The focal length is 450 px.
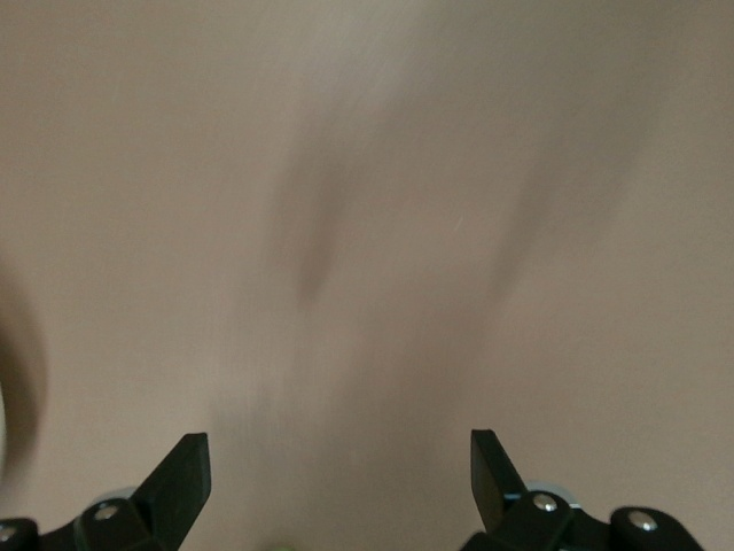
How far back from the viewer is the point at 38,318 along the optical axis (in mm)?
225

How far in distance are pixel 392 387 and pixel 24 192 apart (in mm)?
205

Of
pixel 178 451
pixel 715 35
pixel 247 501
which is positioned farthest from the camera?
pixel 247 501

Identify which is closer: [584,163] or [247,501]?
[584,163]

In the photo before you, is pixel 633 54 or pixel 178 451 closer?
pixel 178 451

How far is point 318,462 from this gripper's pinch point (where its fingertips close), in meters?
0.091

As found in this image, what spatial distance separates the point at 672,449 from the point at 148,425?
0.288 meters

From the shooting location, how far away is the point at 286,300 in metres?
0.224

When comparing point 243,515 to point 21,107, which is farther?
point 243,515

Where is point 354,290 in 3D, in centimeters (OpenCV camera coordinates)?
(-0.7, 0.7, 22.3)

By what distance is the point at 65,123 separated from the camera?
8.07 inches

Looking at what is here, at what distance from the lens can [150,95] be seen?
20.3 centimetres

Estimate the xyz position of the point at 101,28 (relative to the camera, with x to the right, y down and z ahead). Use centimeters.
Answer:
(-12.0, -11.2, 19.7)

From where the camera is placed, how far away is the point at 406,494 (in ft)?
0.815

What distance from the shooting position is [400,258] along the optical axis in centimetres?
22.0

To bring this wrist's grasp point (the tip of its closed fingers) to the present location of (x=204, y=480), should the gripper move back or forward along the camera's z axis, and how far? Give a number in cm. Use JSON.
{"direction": "back", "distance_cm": 2.0}

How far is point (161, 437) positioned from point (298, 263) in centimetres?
12.4

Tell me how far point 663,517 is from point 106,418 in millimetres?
250

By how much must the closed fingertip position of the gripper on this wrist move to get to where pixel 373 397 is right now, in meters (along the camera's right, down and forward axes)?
(0.013, 0.004, 0.072)

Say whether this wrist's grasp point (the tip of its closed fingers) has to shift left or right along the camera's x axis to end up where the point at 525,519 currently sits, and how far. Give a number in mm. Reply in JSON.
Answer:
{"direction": "right", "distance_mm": 46}

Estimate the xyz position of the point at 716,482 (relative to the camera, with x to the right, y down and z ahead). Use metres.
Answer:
(0.196, 0.116, 0.249)

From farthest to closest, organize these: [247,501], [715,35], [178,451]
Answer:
1. [247,501]
2. [715,35]
3. [178,451]

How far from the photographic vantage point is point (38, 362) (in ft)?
0.752

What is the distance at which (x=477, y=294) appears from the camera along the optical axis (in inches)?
8.83

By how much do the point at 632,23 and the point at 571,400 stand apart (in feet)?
0.607

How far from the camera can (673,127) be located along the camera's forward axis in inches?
8.19

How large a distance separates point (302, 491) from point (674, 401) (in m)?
0.210
